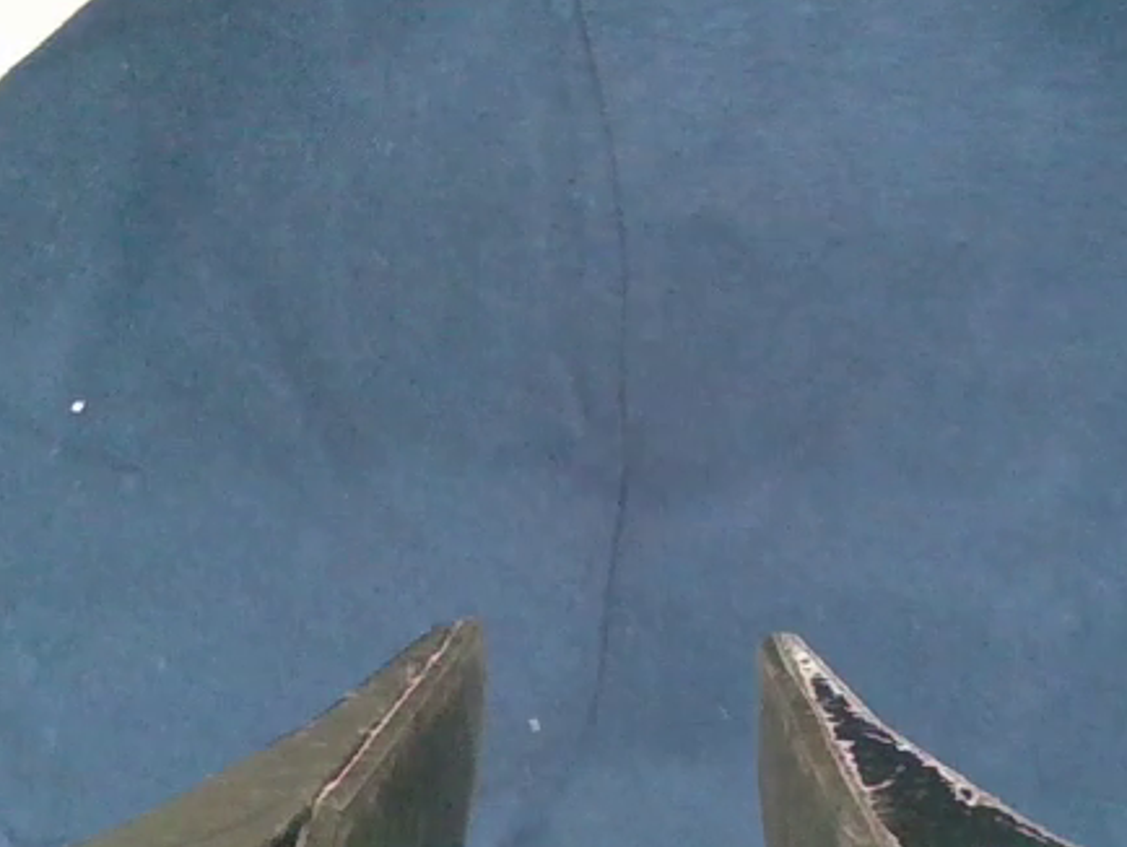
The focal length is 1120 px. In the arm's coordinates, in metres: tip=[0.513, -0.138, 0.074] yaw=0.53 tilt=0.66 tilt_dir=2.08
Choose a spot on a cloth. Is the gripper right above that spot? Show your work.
Cloth: at (1014, 263)
Spot straight below the gripper: (627, 550)
Gap right in the image ≈ 0.064 m
Gap up in the image ≈ 0.050 m
Image right, in the arm's axes = (cos(yaw), sin(yaw)) = (cos(0.53), sin(0.53)) = (0.863, 0.506)
Image up, in the arm's axes = (-sin(yaw), cos(yaw)) = (-0.506, 0.863)
Move = gap right * image right + gap up * image up = 0.064 * (0.863, 0.506) + 0.050 * (-0.506, 0.863) = (0.030, 0.076) m
New position = tip + move = (0.513, -0.138) + (0.030, 0.076) = (0.543, -0.062) m
Length of the move = sqrt(0.030^2 + 0.076^2) = 0.082 m
Lined up (within 0.02 m)? 0.082 >= 0.02, so no
